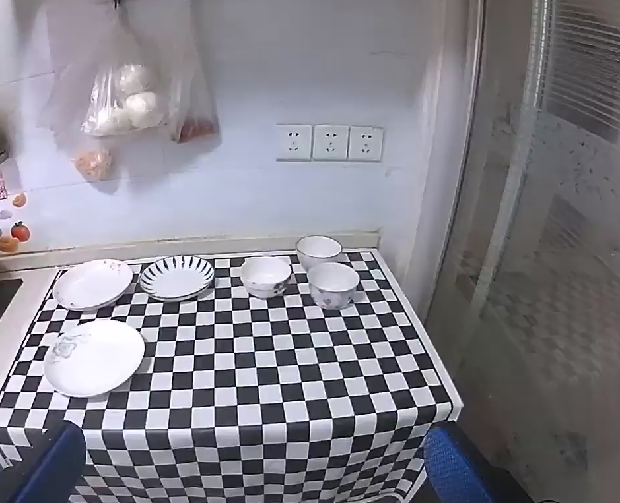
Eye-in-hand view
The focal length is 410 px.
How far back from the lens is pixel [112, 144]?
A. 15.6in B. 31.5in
B
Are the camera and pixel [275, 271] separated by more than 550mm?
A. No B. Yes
B
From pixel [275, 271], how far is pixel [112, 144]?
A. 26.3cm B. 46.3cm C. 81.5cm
B
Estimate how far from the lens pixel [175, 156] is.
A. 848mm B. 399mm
A
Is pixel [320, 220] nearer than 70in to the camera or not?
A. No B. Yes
B
